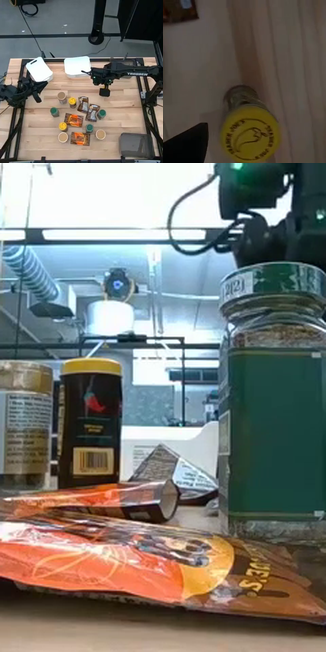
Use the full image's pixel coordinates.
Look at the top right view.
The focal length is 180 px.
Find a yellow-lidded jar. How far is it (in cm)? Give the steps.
Location: (249, 134)
Endpoints: (222, 123), (278, 123)
Size in pixels = 278 − 222 = 56 px
Physical size ≈ 4.0 cm
Depth = focal length × physical size ÷ size in pixels = 180 × 4.0 ÷ 56 = 12.9 cm
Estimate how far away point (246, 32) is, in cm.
22.3
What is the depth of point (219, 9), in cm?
21.2
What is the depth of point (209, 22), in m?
0.214
